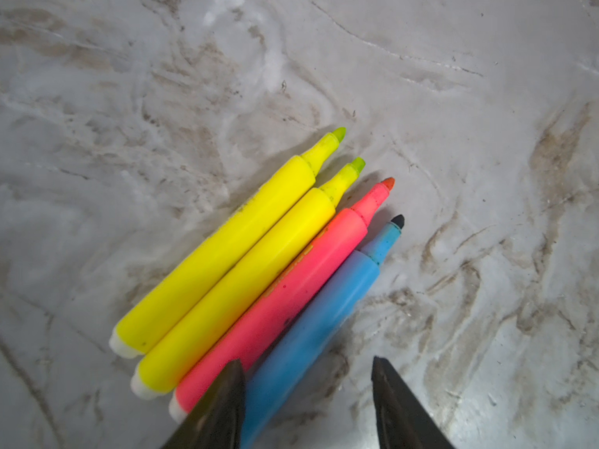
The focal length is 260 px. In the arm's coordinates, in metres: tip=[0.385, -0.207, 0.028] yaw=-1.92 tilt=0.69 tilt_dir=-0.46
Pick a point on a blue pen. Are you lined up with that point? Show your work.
Blue pen: at (329, 301)
Where the gripper would land if lowered vertically: (307, 373)
Gap right in the picture ~ 0.008 m
Gap up in the picture ~ 0.024 m
Picture right, in the arm's axes = (cos(yaw), sin(yaw)) = (cos(-1.92), sin(-1.92)) = (-0.342, -0.940)
Picture up, in the arm's axes = (-sin(yaw), cos(yaw)) = (0.940, -0.342)
Move = gap right * picture right + gap up * picture up = 0.008 * (-0.342, -0.940) + 0.024 * (0.940, -0.342) = (0.020, -0.016) m
New position = tip + move = (0.385, -0.207) + (0.020, -0.016) = (0.405, -0.223) m
Distance to move = sqrt(0.020**2 + (-0.016)**2) = 0.026 m
Lined up (within 0.02 m)? 0.026 >= 0.02, so no
